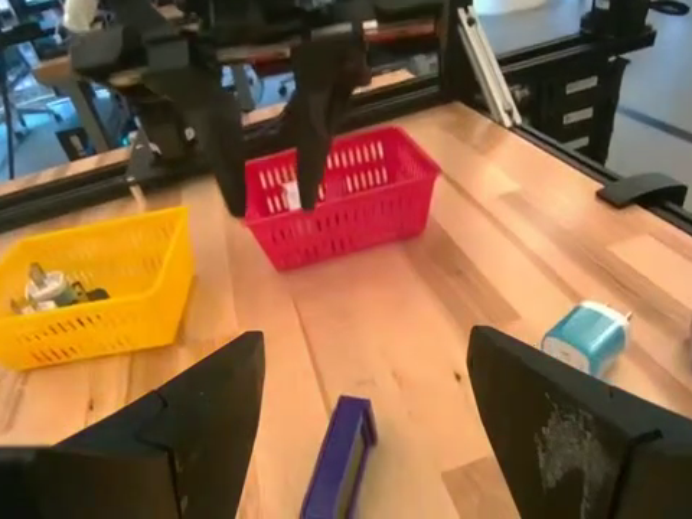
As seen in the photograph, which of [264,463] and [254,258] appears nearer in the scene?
[264,463]

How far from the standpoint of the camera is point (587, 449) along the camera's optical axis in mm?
66

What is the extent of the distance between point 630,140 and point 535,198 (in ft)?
7.17

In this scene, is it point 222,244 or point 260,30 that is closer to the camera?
point 260,30

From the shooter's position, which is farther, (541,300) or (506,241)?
(506,241)

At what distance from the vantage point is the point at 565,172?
42.7cm

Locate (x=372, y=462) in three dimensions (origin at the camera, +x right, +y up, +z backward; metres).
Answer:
(0.013, -0.103, -0.236)

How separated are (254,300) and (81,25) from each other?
198.8 cm

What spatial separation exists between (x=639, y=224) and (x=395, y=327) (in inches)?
7.97

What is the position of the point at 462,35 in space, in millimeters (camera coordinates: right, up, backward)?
(135, 261, -549)

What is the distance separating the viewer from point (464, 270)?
343 millimetres

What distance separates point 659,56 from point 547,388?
3655 millimetres

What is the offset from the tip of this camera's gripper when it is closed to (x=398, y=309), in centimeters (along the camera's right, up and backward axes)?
(3.0, -1.4, -21.3)

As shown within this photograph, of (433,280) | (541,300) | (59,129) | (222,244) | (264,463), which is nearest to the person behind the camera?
(264,463)

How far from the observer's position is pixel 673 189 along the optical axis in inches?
14.66

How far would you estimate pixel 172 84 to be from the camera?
0.22 metres

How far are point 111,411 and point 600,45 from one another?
0.70 metres

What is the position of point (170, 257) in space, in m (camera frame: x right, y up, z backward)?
(-0.123, 0.001, -0.322)

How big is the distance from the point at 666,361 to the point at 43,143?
402.5 cm

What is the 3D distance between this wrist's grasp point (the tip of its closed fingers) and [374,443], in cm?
15.3

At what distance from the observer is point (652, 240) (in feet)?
1.10

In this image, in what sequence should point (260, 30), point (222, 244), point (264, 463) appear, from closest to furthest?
point (260, 30) → point (264, 463) → point (222, 244)

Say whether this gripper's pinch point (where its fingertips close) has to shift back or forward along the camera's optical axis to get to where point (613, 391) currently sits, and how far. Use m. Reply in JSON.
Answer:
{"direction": "back", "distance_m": 0.036}

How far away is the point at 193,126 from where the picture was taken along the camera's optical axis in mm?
226

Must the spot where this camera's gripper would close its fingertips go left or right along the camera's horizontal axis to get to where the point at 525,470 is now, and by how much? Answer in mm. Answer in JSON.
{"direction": "right", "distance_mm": 26}

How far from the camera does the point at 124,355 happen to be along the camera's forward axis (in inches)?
13.01

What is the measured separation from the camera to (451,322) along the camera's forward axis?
0.30m
